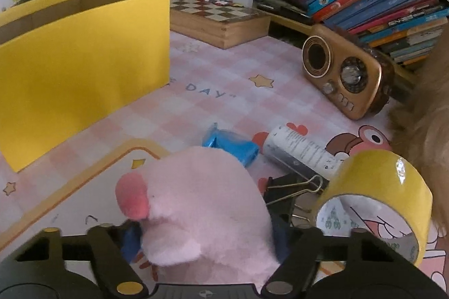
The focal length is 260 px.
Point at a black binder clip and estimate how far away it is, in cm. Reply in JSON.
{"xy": [284, 191], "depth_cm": 18.6}
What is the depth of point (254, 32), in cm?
42.8
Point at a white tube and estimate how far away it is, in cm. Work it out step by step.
Location: (298, 152)
Endpoints: (294, 173), (310, 139)
Span in the image = sqrt((310 - 294)**2 + (173 - 139)**2) = 38 px
Physical span ~ 3.1 cm
Distance = focal length * physical span / span in the image = 260 * 3.1 / 38 = 21.2 cm
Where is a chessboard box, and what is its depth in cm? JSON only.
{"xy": [217, 18], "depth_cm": 38.2}
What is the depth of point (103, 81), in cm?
23.2
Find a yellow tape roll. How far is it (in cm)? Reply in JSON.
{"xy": [380, 196], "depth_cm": 11.3}
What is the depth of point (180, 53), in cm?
37.3
